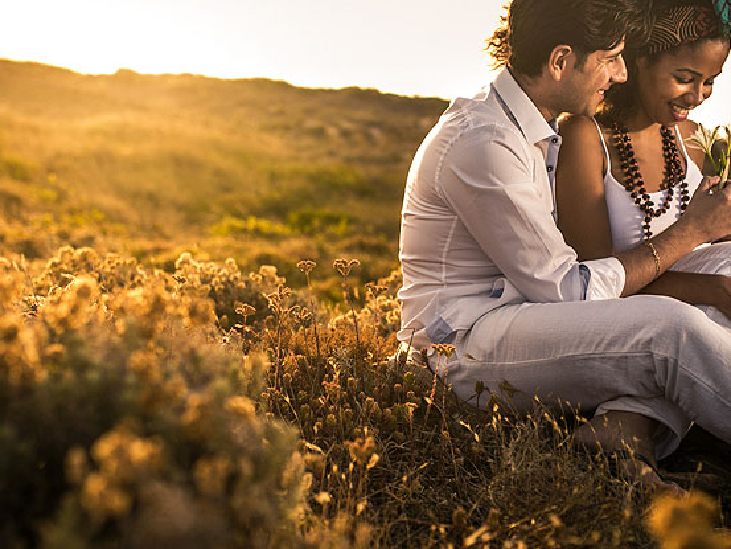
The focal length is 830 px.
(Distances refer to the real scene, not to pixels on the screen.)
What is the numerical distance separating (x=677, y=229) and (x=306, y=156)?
46.6ft

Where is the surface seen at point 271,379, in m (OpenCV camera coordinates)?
(-0.41, 0.46, 3.59)

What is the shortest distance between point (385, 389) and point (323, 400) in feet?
1.03

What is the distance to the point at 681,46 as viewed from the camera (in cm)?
362

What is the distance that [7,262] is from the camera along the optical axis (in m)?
3.25

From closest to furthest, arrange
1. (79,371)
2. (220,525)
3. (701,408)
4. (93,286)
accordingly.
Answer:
(220,525) → (79,371) → (93,286) → (701,408)

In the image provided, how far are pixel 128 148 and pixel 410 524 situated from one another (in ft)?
42.8

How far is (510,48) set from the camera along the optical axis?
347 centimetres

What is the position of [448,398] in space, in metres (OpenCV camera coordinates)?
(0.34, 0.51, 3.42)

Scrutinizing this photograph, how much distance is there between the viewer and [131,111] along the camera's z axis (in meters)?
18.3

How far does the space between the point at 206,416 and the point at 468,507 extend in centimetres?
143

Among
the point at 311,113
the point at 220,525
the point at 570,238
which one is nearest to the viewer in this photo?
the point at 220,525

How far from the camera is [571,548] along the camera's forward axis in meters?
2.58

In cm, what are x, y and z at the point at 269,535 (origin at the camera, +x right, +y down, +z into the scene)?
(-23, 63, 196)

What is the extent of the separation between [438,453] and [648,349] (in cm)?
86

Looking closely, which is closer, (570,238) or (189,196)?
(570,238)

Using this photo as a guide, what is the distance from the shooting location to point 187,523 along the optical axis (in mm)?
1495

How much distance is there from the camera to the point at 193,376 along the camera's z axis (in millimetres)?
2177

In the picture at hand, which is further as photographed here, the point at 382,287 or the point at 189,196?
the point at 189,196

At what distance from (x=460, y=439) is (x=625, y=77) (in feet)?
5.24

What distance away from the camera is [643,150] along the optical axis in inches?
155

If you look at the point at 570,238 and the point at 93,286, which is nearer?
the point at 93,286

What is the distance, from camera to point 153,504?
1533 mm
